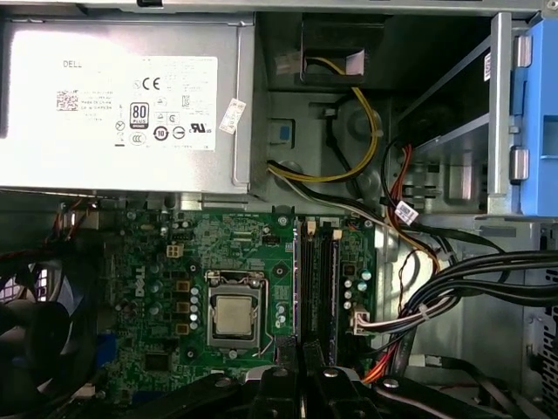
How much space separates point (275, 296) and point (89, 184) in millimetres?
182

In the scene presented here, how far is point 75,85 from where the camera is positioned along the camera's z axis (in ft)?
0.518

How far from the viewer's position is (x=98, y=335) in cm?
29.3

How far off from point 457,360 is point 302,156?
201 mm

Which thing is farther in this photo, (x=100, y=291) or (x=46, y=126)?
(x=100, y=291)

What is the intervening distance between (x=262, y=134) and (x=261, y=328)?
16.3 centimetres

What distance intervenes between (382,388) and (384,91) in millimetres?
248

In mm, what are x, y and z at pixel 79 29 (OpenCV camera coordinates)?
(-91, -85, 157)

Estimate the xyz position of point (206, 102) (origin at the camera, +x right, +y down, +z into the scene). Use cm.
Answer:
(-3.2, -5.0, 15.6)

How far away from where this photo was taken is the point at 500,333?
12.10 inches

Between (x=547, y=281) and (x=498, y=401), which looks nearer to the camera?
(x=498, y=401)

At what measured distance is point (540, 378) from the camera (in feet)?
0.975

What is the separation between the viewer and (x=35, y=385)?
0.195 metres

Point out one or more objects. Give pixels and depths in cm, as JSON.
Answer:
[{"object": "processor socket", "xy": [234, 314], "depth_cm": 29.1}, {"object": "silver power supply", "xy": [121, 95], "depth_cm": 15.7}]

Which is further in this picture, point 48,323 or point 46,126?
point 48,323

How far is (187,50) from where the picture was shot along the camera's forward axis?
15.6 cm

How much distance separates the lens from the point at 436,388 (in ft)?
0.964

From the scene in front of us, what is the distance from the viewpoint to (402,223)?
10.63 inches
